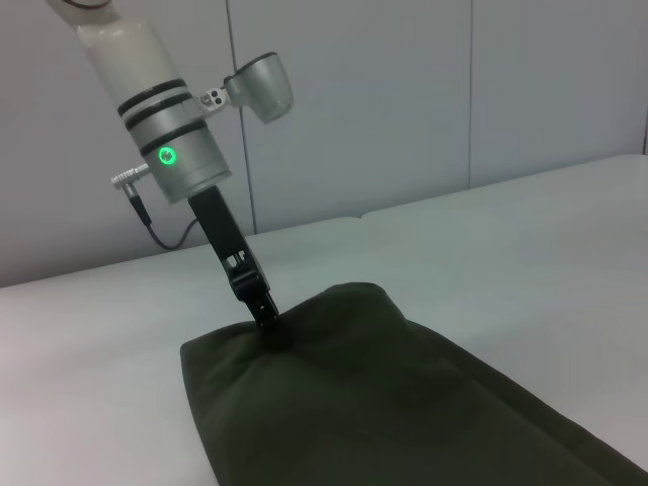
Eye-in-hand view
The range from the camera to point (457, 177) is 103.8 centimeters.
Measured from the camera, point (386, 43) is 91.5 centimeters away.
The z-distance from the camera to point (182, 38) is 80.6 centimeters.
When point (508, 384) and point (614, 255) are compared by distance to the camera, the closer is point (508, 384).
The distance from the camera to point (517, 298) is 63.3 centimeters.
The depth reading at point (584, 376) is 49.2 centimeters.
